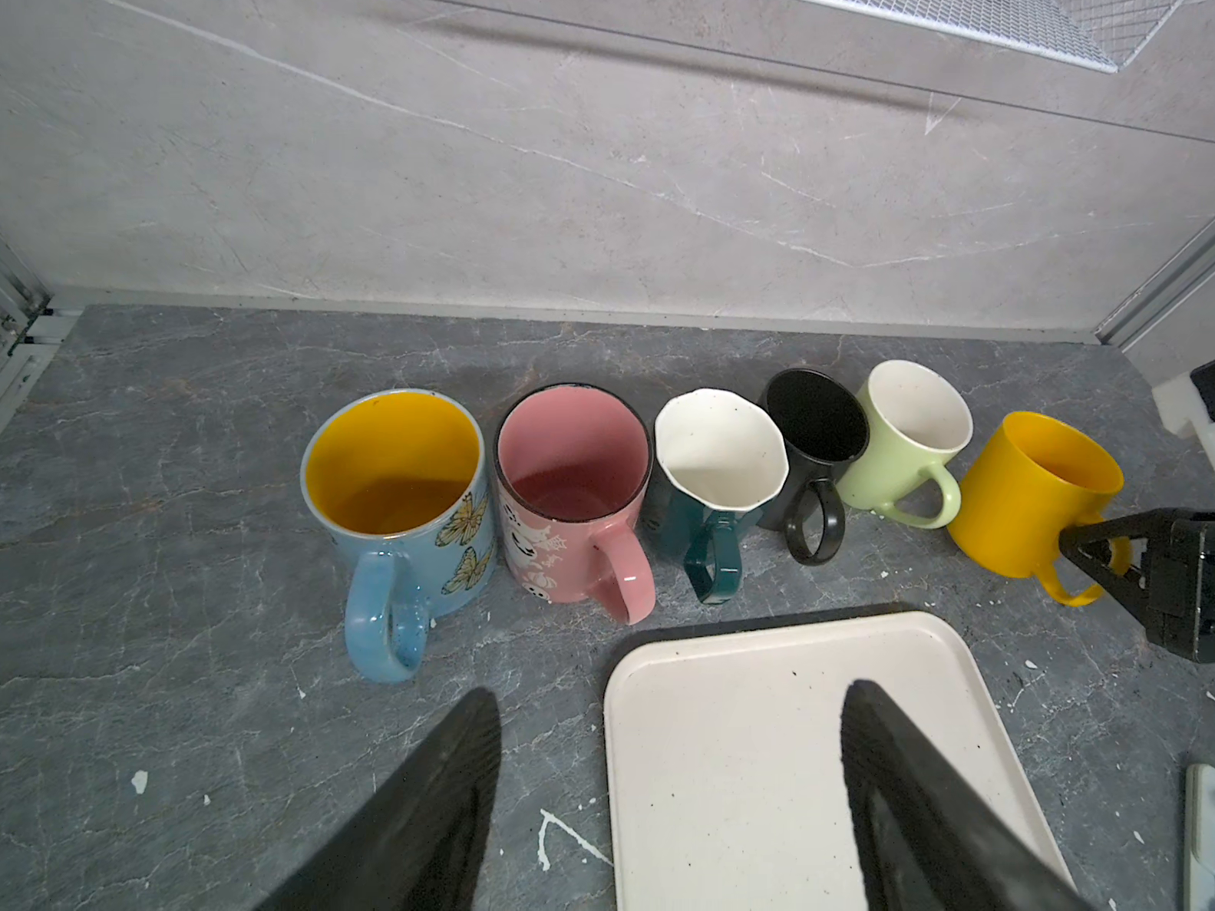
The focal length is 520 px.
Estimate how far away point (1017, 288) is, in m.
0.64
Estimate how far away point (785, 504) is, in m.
0.38
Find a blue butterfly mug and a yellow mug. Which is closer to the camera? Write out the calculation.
Blue butterfly mug: pixel (394, 467), depth ≈ 31.1 cm
Yellow mug: pixel (1044, 480), depth ≈ 34.8 cm
Depths: 31.1 < 34.8
Answer: blue butterfly mug
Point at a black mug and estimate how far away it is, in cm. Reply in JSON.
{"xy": [813, 407], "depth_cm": 40.3}
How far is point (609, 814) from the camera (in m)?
0.29
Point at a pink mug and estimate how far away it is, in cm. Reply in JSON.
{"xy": [573, 464], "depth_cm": 35.0}
